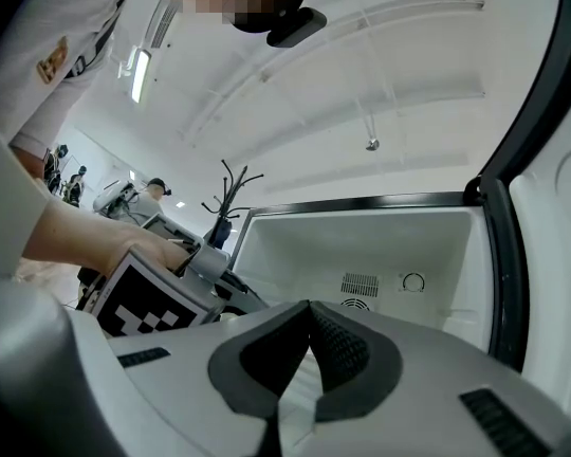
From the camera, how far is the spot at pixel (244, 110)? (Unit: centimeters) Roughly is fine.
325 cm

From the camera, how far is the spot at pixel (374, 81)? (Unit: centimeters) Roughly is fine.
191 cm

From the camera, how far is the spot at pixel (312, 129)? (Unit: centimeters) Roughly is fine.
328 cm

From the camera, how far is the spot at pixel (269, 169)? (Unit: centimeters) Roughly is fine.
491 cm

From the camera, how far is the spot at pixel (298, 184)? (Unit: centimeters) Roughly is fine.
506 cm

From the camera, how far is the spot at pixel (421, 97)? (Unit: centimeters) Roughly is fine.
175 cm

